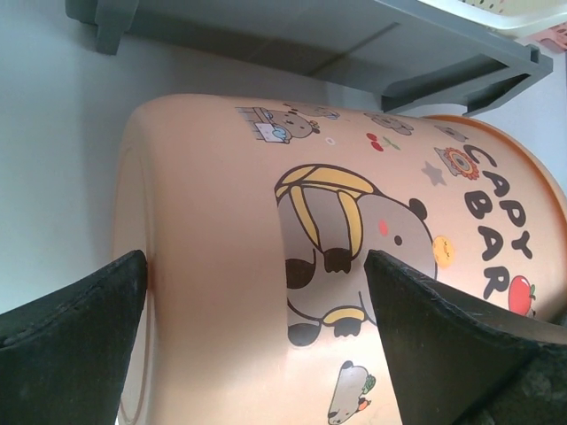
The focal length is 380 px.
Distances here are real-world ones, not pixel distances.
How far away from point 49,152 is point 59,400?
0.853 ft

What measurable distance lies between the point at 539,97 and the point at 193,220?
71.9 cm

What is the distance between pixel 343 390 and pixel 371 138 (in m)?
0.113

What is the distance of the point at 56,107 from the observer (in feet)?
0.947

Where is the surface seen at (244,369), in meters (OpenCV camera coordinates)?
(-0.013, 0.052, 0.126)

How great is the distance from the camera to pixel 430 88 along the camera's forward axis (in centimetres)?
40.5

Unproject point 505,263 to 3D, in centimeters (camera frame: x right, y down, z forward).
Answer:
(10.9, 2.5, 19.3)

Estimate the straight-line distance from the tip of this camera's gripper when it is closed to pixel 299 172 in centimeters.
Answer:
3.8

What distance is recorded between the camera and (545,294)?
0.684 feet

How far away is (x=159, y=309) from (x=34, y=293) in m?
0.220

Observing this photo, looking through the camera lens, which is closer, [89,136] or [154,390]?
[154,390]

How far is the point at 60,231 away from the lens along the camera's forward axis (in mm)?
289

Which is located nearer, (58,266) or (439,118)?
(439,118)

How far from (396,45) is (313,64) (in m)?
0.084

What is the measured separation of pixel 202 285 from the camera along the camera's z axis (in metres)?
0.124

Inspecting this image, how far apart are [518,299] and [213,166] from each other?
166mm

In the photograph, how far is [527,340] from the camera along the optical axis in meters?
0.065

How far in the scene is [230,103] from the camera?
166 millimetres

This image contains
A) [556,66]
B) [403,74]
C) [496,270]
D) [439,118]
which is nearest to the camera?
[496,270]

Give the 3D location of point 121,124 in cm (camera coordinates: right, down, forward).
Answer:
(-13.7, -7.5, 31.4)

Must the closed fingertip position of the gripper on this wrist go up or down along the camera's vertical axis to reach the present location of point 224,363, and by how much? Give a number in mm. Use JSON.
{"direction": "down", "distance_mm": 31}

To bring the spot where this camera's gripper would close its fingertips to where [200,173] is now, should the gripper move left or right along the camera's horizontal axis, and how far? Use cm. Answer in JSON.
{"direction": "left", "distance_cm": 1.9}

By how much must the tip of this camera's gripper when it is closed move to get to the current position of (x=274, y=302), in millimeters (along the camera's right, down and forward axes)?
(7, 13, -17)

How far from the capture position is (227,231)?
13.0 cm

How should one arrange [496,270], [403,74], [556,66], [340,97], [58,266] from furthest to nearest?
[556,66] > [340,97] > [403,74] > [58,266] > [496,270]

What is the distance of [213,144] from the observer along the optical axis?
14.2 centimetres

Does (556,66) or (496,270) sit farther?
(556,66)
